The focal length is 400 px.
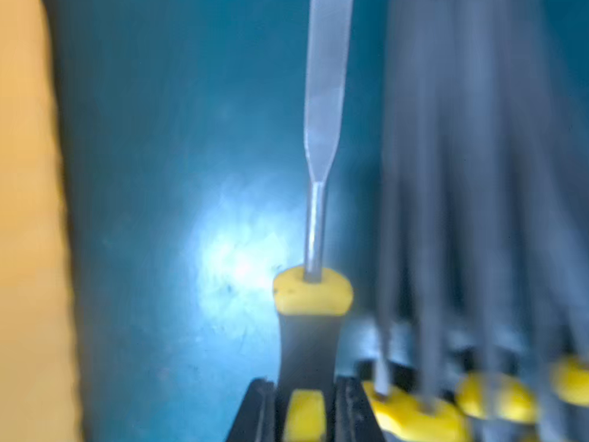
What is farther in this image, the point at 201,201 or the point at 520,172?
the point at 201,201

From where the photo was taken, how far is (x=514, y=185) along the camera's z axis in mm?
101

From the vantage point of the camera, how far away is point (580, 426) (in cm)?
10.2

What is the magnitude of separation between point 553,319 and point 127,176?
0.415 feet

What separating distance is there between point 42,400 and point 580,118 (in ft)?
0.56

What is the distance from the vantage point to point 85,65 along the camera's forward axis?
0.394 ft

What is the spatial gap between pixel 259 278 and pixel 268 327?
0.051 ft

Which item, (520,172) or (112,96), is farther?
(112,96)

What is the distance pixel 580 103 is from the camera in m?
0.09

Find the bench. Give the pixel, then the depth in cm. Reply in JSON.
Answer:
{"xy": [158, 78], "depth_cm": 11.6}

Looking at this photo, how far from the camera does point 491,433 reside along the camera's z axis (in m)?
0.10

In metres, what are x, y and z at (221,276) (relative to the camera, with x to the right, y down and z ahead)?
(-0.023, 0.016, 0.129)

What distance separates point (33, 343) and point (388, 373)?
106 mm

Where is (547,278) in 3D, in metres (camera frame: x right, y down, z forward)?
(0.063, 0.013, 0.103)

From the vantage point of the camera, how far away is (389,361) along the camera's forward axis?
117 millimetres

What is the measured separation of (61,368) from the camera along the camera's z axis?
14.0cm

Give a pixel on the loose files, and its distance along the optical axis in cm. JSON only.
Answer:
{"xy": [485, 139], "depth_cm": 9.7}

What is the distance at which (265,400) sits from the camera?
0.08 meters

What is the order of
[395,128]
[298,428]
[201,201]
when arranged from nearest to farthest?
[298,428]
[395,128]
[201,201]
